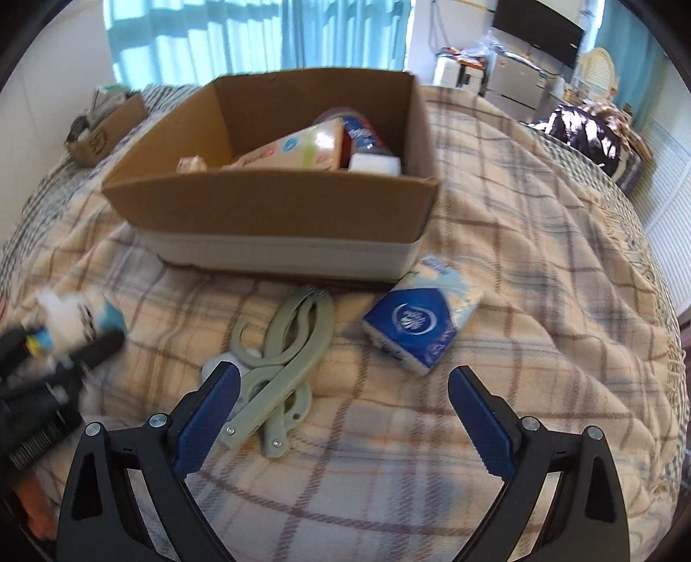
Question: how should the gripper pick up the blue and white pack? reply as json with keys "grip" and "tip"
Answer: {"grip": "gentle", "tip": "close the jaws on opposite sides and don't squeeze hard, so the wrapper doesn't get crushed"}

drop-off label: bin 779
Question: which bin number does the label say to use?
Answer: the label says to use bin 779.

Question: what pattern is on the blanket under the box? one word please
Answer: plaid

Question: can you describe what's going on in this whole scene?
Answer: an open cardboard box with a few items in it sits on a covered bed, with a folded grey-green plastic thing and a blue and white pack in front of it. black gripper jaws reach in from the bottom, and another gripper on the left is by a blurry white and blue item. behind the bed there are teal curtains, a dark screen and some clutter.

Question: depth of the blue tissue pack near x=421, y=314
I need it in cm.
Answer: 15.6

